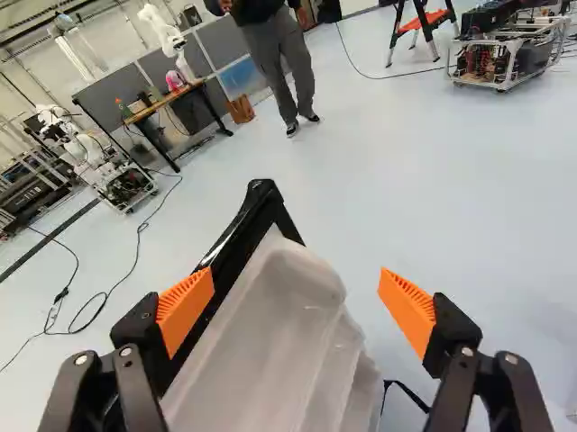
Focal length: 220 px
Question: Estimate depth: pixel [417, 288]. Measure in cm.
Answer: About 15.2cm

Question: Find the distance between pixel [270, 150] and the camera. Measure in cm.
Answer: About 224.5cm

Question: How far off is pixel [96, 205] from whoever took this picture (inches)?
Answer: About 120.4in

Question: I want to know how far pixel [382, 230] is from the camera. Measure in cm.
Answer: About 112.6cm

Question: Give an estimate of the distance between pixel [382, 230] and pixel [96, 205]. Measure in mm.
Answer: About 3869mm

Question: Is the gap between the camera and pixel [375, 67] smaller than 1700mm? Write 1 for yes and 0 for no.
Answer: 0

